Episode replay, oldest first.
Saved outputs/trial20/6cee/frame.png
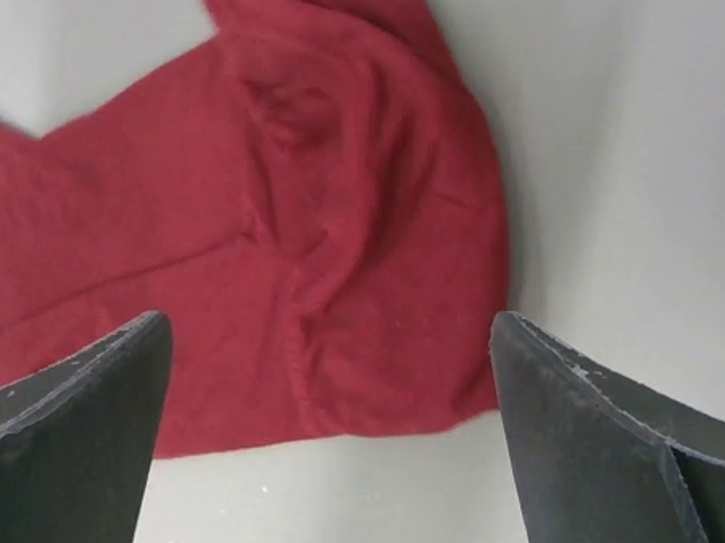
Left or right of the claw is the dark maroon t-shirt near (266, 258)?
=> Left.
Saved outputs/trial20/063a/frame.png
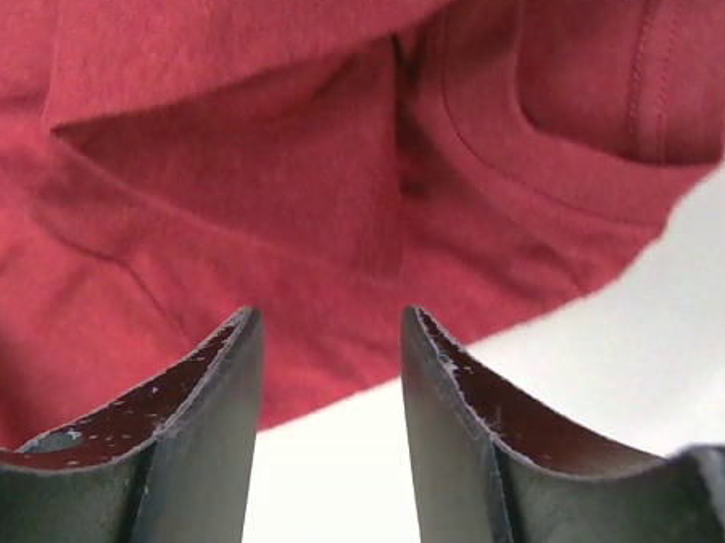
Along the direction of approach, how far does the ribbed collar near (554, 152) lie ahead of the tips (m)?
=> 0.045 m.
